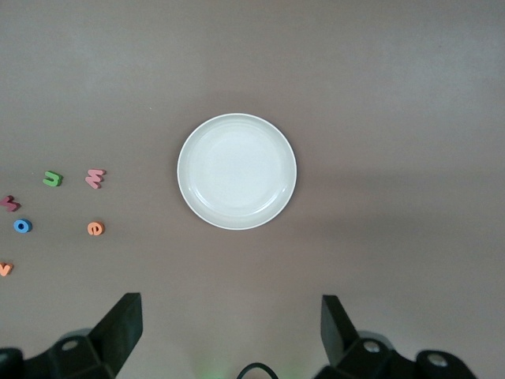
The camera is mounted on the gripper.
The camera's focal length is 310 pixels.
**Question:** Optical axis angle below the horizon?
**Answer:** 75 degrees

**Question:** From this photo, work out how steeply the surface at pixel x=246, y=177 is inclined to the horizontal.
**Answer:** 1 degree

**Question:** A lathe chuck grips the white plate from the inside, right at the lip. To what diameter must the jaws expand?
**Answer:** 188 mm

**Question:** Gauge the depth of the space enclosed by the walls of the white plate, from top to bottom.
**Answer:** 19 mm

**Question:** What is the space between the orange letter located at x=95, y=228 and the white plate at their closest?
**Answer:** 162 mm

